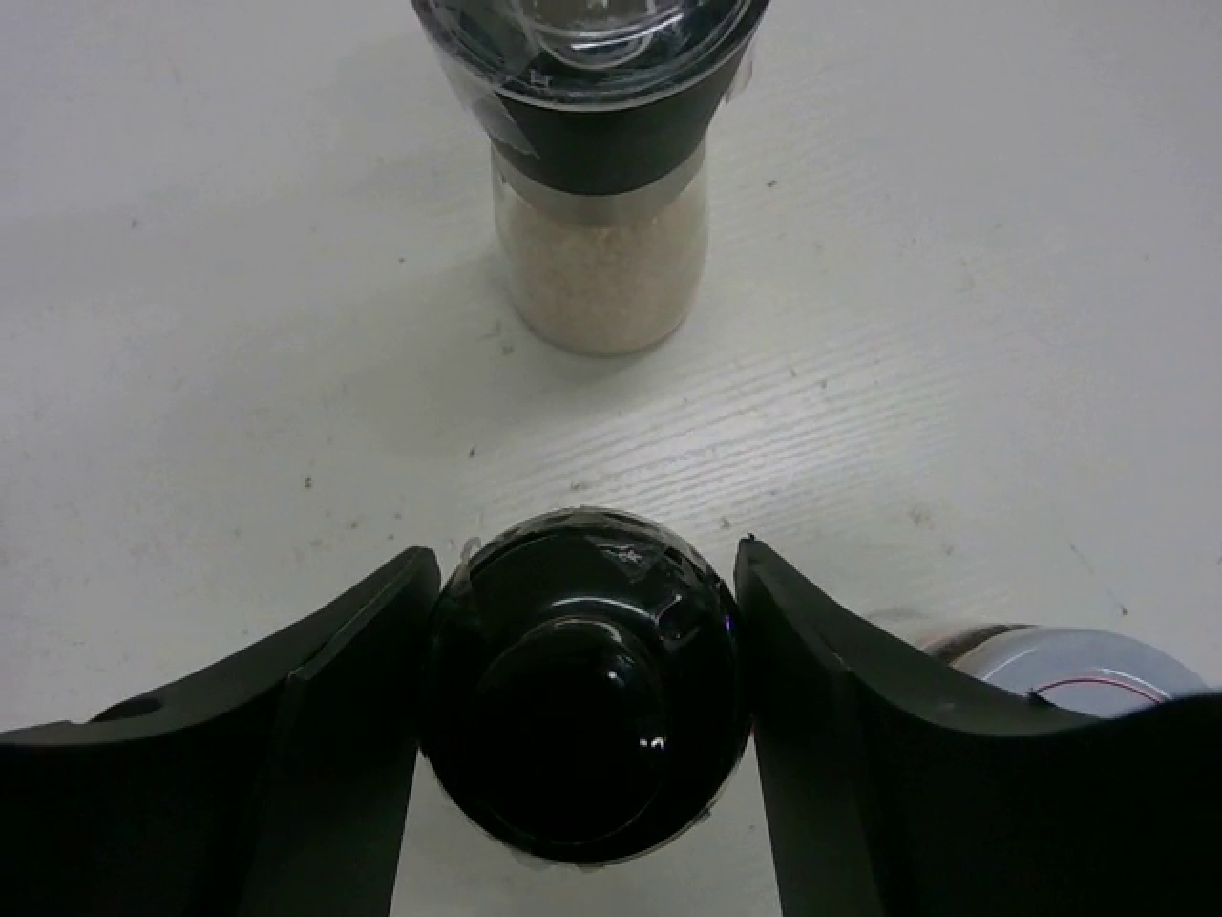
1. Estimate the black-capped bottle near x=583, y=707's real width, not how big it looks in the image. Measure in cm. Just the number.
4.8
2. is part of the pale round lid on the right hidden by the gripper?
Yes, the right finger covers part of it.
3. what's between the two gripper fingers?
a round, shiny black-topped object
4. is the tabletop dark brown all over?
No, the tabletop is white or very light grey.
